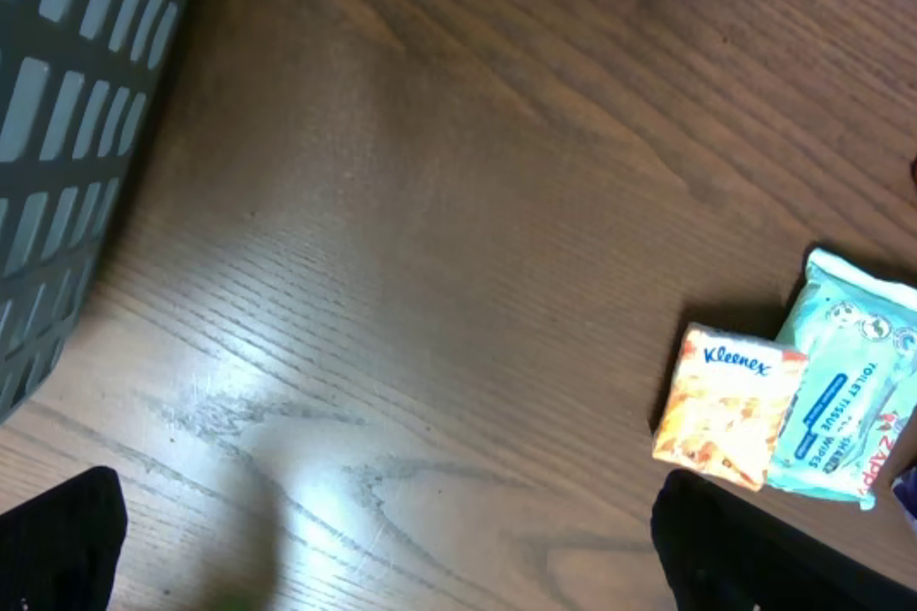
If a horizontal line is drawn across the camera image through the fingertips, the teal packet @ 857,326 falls above it.
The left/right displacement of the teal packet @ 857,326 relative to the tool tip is 23.7 centimetres right.
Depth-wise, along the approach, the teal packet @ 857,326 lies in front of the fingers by 17.4 centimetres.
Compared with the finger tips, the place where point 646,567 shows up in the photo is lower.
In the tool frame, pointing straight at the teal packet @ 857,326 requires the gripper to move down.
